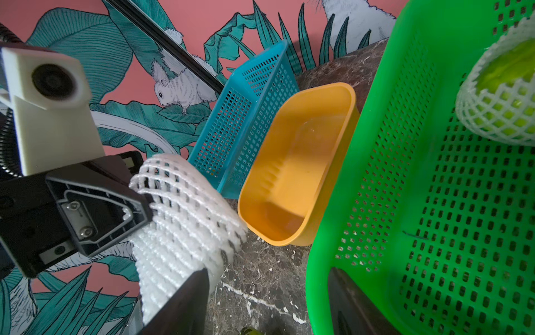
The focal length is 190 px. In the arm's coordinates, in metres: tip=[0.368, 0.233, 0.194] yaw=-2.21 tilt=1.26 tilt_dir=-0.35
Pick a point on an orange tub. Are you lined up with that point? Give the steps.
Orange tub: at (288, 185)
Where the gripper would land if lowered straight down: (378, 310)
Offset right in the picture ≈ -0.093 m
Offset up in the picture ≈ 0.189 m
Picture right, in the arm's axes = (cos(yaw), sin(yaw)) = (cos(-2.21), sin(-2.21)) = (-0.597, -0.803)
Picture up, in the arm's axes = (-sin(yaw), cos(yaw)) = (0.803, -0.597)
Move = offset right * picture right + offset up * picture up = -0.093 * (-0.597, -0.803) + 0.189 * (0.803, -0.597) = (0.207, -0.038) m
New position = tip + move = (0.368, 0.233) + (0.207, -0.038) = (0.575, 0.195) m
Distance to move = sqrt(0.207^2 + (-0.038)^2) = 0.210 m
Lined up (within 0.02 m)? 0.210 >= 0.02, so no
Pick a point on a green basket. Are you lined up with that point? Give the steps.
Green basket: at (428, 226)
Where the gripper would land if lowered straight down: (378, 310)
Offset right in the picture ≈ 0.073 m
Offset up in the picture ≈ 0.064 m
Picture right, in the arm's axes = (cos(yaw), sin(yaw)) = (cos(-2.21), sin(-2.21)) = (-0.597, -0.803)
Picture up, in the arm's axes = (-sin(yaw), cos(yaw)) = (0.803, -0.597)
Move = offset right * picture right + offset up * picture up = 0.073 * (-0.597, -0.803) + 0.064 * (0.803, -0.597) = (0.008, -0.097) m
New position = tip + move = (0.368, 0.233) + (0.008, -0.097) = (0.376, 0.136) m
Distance to move = sqrt(0.008^2 + (-0.097)^2) = 0.097 m
Lined up (within 0.02 m)? 0.097 >= 0.02, so no
